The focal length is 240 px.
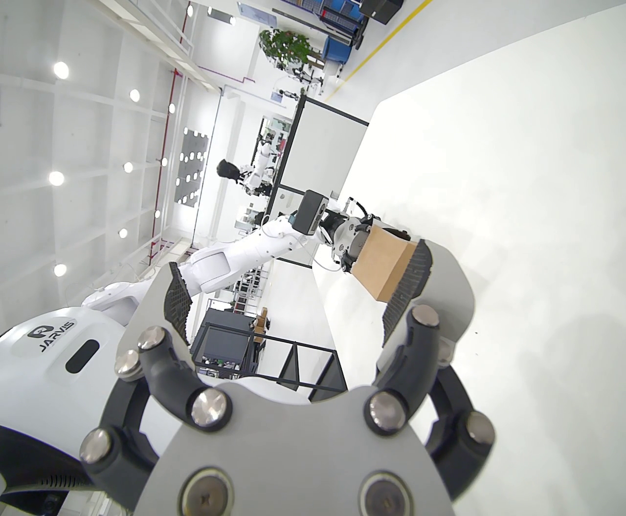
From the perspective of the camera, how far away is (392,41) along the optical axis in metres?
2.46

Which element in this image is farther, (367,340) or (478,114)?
(367,340)

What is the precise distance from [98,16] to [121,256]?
4.57 metres

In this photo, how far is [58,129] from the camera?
346.8 centimetres

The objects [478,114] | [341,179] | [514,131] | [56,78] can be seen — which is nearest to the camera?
[514,131]

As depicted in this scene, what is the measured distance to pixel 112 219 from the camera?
4.93m

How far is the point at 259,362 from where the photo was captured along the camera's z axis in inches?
187.05

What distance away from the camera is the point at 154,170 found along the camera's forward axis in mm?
5767

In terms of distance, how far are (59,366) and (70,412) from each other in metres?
0.07

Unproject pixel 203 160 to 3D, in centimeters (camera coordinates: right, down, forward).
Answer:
(-248.0, -232.5, 593.8)

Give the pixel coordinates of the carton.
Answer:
(380, 266)

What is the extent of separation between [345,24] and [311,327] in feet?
15.27

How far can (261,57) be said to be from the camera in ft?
17.05

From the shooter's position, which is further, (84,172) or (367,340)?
(84,172)

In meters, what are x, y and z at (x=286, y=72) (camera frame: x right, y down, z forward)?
(-0.311, -4.053, 5.154)

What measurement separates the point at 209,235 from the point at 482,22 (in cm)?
636.2

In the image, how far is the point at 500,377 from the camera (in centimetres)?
19.8

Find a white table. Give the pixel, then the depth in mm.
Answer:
(490, 146), 276 mm

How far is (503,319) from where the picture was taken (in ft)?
0.69
